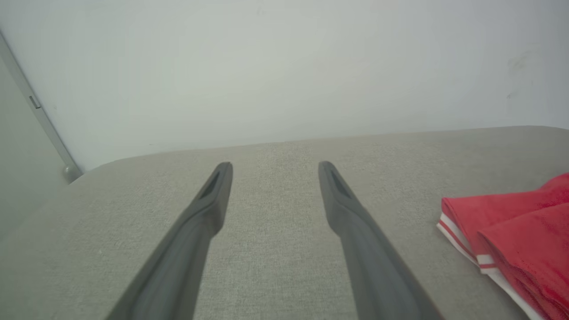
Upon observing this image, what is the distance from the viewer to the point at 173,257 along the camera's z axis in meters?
0.062

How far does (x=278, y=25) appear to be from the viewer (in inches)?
21.01

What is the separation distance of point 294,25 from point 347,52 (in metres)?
0.153

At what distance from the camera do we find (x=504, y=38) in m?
0.557

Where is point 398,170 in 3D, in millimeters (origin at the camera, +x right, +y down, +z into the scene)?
(176, 27, 334)

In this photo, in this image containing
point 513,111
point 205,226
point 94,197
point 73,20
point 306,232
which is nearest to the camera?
point 205,226

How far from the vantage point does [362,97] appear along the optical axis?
2.061 feet

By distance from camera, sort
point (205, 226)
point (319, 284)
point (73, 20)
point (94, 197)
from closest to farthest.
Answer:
point (205, 226) → point (319, 284) → point (94, 197) → point (73, 20)

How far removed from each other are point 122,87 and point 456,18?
913mm

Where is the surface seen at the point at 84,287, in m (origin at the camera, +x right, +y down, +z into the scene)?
(-0.204, 0.138, 0.208)

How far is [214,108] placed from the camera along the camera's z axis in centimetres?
63.4

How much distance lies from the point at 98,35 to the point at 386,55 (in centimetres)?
75.2

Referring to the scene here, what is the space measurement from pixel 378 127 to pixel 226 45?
0.500 m

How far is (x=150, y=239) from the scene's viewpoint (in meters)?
0.255

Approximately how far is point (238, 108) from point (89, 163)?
0.571 metres

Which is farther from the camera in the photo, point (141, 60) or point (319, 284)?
point (141, 60)

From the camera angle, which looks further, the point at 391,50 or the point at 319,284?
the point at 391,50

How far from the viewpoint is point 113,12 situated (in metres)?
0.508

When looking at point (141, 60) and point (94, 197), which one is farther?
point (141, 60)

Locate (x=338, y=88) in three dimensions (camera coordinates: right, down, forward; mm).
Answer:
(154, -182, 614)

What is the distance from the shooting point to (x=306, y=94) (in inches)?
24.39

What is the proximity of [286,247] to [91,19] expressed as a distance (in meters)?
0.706

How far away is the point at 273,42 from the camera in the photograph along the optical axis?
0.552m
